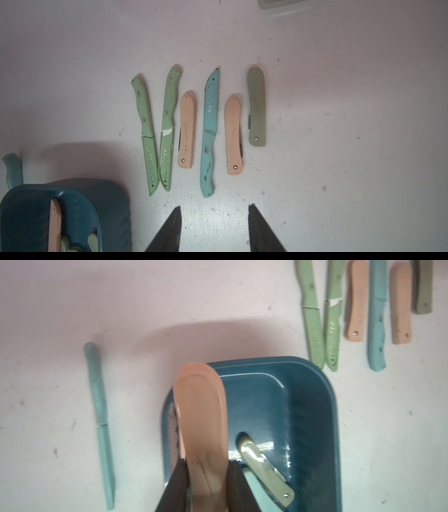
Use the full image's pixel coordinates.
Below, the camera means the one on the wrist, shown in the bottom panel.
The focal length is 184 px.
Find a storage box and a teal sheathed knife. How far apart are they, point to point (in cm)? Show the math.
Storage box: pixel (306, 404), depth ≈ 19.8 cm
Teal sheathed knife: pixel (100, 423), depth ≈ 21.0 cm
Gap across the image ≈ 23.0 cm
Depth gap = 21.0 − 19.8 = 1.2 cm
Straight-line distance = √(gap across the image² + depth gap²) = √(23.0² + 1.2²) = 23.0 cm
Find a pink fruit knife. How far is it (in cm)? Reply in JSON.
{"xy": [200, 421], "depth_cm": 8.3}
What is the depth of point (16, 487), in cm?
20.3
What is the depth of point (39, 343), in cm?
20.1
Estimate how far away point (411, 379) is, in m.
0.253
